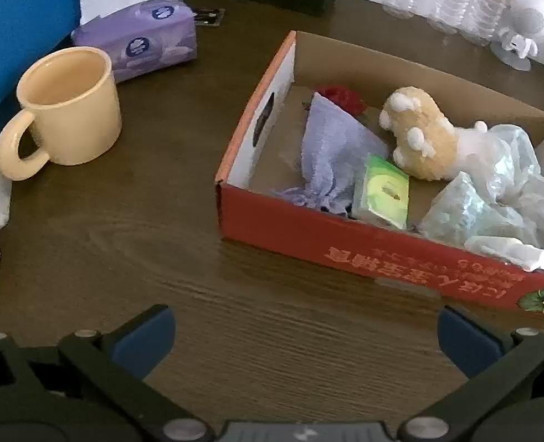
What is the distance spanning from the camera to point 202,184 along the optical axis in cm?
37.5

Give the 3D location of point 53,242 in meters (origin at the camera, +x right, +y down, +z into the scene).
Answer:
(-0.190, 0.020, 0.325)

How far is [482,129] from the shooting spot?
15.12 inches

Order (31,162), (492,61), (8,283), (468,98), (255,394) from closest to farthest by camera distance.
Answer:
(255,394) → (8,283) → (31,162) → (468,98) → (492,61)

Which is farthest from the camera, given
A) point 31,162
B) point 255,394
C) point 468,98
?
point 468,98

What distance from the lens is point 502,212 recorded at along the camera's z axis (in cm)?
34.0

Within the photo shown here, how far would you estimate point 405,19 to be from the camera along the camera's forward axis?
62.0 centimetres

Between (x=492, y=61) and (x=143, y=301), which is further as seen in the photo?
(x=492, y=61)

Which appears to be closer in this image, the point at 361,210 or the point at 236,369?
the point at 236,369

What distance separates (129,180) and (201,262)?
0.110 meters

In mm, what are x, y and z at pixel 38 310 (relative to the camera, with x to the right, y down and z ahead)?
(-188, 72, 291)

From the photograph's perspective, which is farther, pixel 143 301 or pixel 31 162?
pixel 31 162

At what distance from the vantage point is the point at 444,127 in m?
0.362

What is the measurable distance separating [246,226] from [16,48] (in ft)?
0.991

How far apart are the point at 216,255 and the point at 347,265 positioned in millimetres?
105

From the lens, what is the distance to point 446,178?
0.378 metres

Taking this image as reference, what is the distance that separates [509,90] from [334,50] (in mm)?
320

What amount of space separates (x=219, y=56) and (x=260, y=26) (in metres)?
0.100

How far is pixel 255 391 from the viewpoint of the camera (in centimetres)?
27.6

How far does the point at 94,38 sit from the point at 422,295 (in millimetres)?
419

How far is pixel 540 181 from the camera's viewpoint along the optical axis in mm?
331

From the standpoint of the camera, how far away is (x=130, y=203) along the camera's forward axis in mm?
356

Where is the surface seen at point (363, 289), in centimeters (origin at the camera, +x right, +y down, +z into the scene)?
(7.4, 5.6, 32.9)
